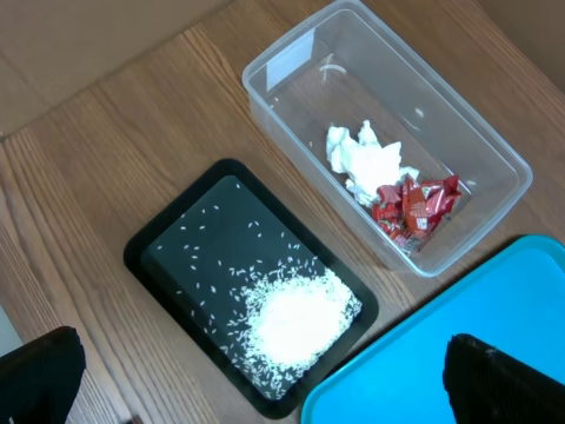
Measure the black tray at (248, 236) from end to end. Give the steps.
Real span ≈ 28.8 cm
Edges: (174, 202), (331, 369)
Apparent span = sqrt((331 - 174)^2 + (369 - 202)^2) = 229 px
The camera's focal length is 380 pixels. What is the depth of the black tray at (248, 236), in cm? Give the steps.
Distance = focal length * real span / apparent span = 380 * 28.8 / 229 = 47.8 cm
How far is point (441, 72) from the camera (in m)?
0.563
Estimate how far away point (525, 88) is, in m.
0.561
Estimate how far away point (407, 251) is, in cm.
48.7
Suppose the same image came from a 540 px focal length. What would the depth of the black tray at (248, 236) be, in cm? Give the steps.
Distance = focal length * real span / apparent span = 540 * 28.8 / 229 = 67.9 cm
